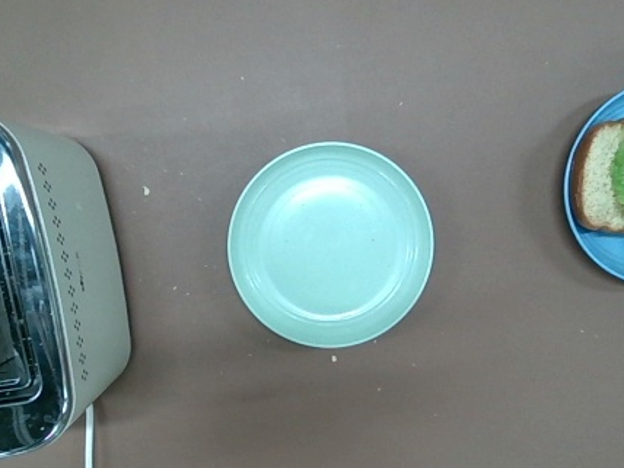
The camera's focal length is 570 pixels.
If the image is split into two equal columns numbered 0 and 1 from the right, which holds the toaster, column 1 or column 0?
Column 1
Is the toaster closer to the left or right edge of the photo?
Left
